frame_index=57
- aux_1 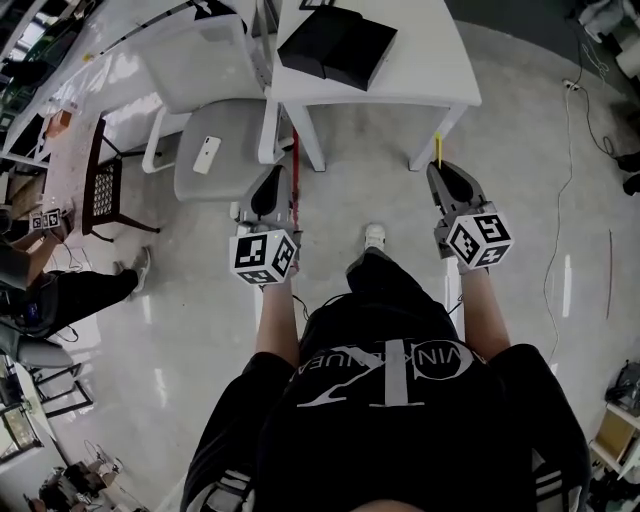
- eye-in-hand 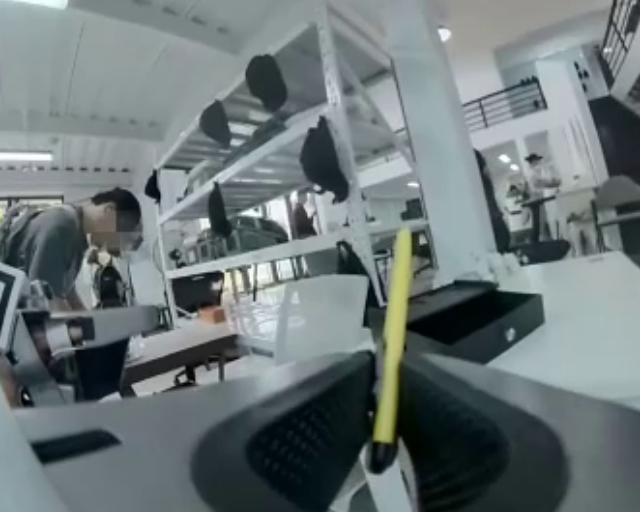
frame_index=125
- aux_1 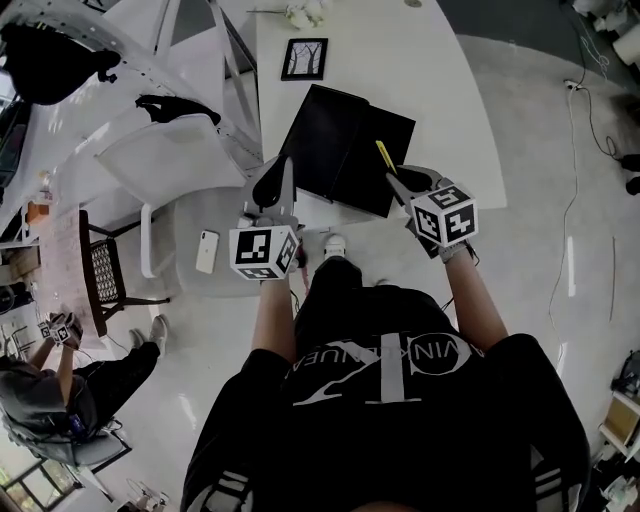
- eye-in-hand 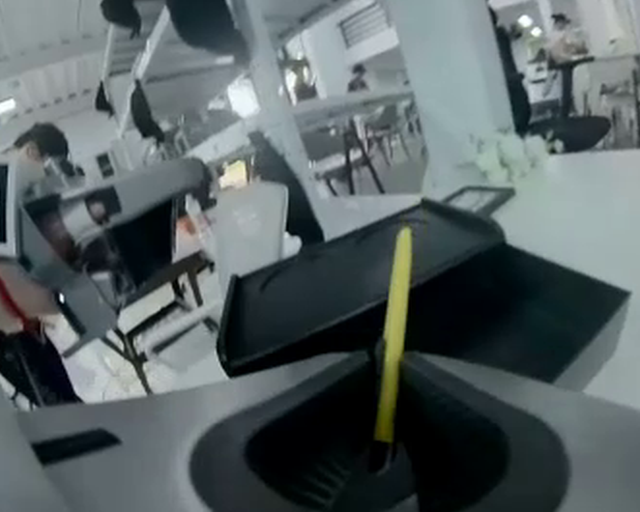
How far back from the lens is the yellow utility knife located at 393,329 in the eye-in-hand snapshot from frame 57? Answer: 4.3 inches
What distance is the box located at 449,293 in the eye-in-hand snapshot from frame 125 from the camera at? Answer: 8.6 inches
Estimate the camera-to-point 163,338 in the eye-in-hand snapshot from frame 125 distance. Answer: 35.5 inches
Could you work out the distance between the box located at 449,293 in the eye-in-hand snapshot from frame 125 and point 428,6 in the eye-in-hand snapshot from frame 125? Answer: 30.3 inches
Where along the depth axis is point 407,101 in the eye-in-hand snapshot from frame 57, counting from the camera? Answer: 45.6 inches
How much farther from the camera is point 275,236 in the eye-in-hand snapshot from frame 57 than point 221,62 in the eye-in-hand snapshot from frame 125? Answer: 24.6 inches
